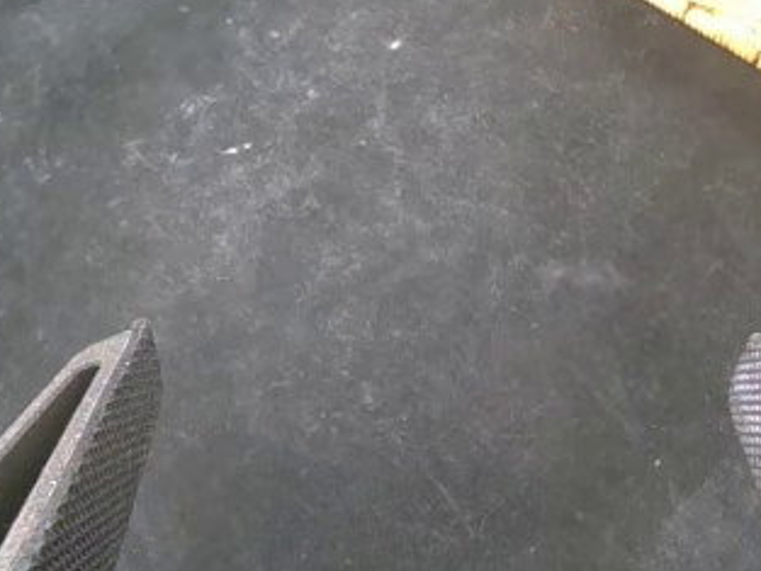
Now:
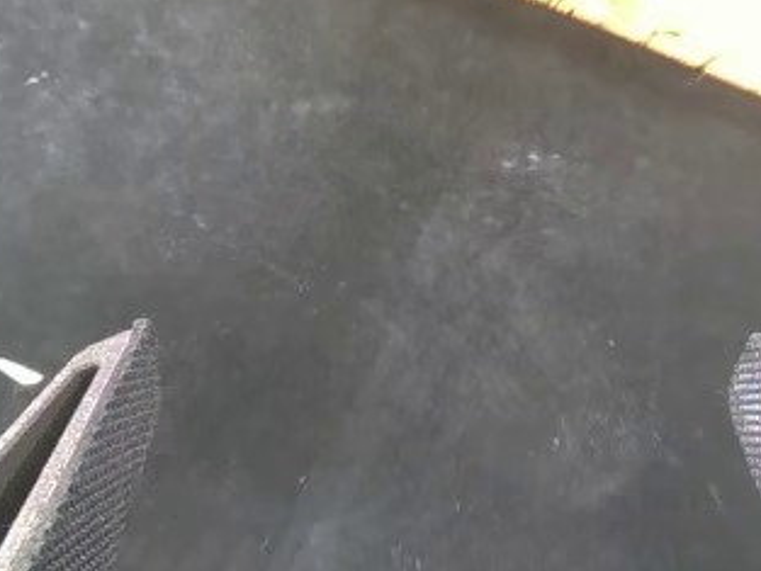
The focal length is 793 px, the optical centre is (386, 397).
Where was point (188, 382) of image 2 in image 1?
out of view
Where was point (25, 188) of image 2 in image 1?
[175, 286]
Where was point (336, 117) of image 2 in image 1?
[599, 294]
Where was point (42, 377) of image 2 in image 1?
hidden
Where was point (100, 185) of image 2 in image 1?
[262, 307]
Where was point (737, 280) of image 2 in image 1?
out of view
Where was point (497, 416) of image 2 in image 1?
out of view
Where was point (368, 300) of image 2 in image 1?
out of view
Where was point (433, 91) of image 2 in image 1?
[755, 290]
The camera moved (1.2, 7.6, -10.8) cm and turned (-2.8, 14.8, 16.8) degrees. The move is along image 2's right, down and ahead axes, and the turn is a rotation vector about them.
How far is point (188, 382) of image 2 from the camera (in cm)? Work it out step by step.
In image 1: out of view, so can't triangulate
Estimated depth ≈ 32.8 cm
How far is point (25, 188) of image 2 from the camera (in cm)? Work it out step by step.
In image 1: (175, 286)
Lens distortion: small
Without the rotation = (175, 286) rotated by (2.8, -14.8, -16.8) degrees = (-99, 338)
Shift in y = 338 - 188 = 150 px
Pixels from centre = 338 - 397 = -59 px
Depth = (focal length · move down - pixels from centre · move ahead) / shift = (793 · 7.6 - (-59) · (-10.8)) / 150 = (6026.8 - 637.2) / 150 = 5389.6 / 150 = 35.9 cm
